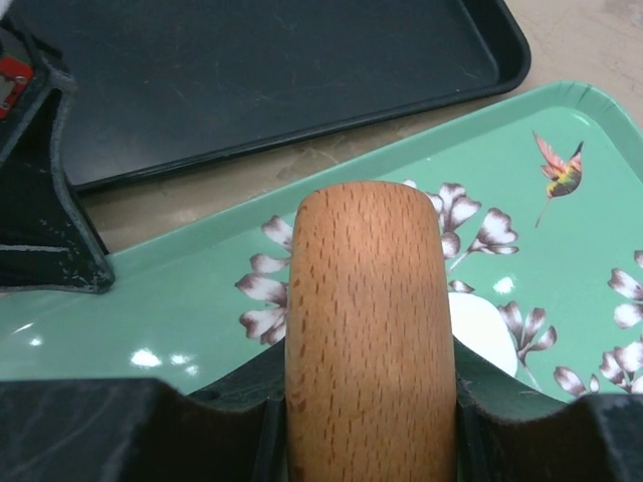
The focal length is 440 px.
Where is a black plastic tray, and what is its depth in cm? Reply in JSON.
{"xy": [220, 79], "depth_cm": 29.0}
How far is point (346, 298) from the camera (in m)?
0.083
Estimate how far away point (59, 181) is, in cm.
16.8
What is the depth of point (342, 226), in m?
0.089
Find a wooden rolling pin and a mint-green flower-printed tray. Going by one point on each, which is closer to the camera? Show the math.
Wooden rolling pin: at (371, 364), depth ≈ 7.8 cm
Mint-green flower-printed tray: at (637, 311), depth ≈ 28.3 cm
Compare the depths: 7.8 < 28.3
Answer: wooden rolling pin
